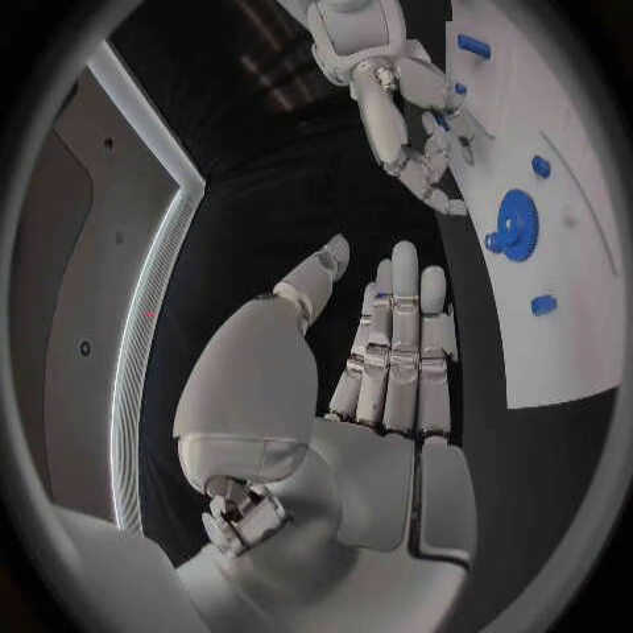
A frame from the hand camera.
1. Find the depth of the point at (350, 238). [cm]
About 73.5 cm.
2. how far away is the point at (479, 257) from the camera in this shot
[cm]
Estimated at 21.3 cm.
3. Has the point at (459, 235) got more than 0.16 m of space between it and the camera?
Yes
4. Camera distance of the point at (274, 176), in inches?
That's 43.1 in.
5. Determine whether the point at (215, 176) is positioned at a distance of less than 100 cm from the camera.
No
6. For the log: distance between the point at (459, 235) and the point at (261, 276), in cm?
Straight line: 78.2 cm.
